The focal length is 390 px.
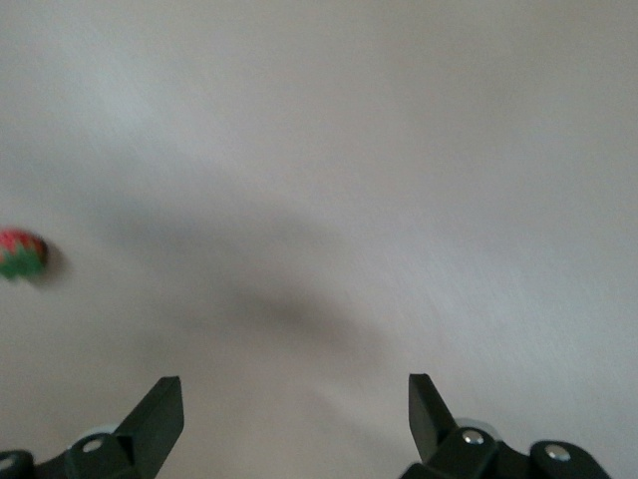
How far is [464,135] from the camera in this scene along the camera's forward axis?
0.233 metres

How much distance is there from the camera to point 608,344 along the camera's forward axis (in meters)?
0.224

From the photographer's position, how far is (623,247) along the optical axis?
22.5 centimetres

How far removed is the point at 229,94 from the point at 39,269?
0.166m

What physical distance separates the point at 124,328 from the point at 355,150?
18.3cm

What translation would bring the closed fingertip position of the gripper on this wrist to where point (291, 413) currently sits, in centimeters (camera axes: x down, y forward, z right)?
(4.5, 7.0, -0.7)

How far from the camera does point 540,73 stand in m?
0.232

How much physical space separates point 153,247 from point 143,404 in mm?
136

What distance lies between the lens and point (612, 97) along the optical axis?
229 mm

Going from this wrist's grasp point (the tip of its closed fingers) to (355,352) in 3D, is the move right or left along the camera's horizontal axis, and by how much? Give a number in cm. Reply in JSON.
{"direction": "right", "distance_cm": 3.1}

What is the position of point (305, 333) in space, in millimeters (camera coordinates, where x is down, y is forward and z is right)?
(56, 235, -10)

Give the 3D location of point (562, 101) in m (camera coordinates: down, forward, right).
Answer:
(-0.084, 0.231, 0.146)

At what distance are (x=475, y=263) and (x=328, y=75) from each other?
0.146 meters

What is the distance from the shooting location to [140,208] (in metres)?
0.244

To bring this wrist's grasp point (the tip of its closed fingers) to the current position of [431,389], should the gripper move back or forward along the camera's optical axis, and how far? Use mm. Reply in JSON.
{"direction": "back", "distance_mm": 30}

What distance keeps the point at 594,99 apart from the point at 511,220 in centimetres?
8.8

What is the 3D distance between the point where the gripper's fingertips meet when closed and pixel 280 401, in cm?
8.1

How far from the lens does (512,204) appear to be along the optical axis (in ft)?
0.756

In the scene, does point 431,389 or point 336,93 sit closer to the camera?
point 431,389

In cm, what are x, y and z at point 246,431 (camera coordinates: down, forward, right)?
(11.6, 23.5, -4.6)

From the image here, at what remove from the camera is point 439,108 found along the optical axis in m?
0.235

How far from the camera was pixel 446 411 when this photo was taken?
119 mm

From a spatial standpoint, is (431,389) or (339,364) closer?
(431,389)

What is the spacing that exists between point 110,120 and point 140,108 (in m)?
0.021
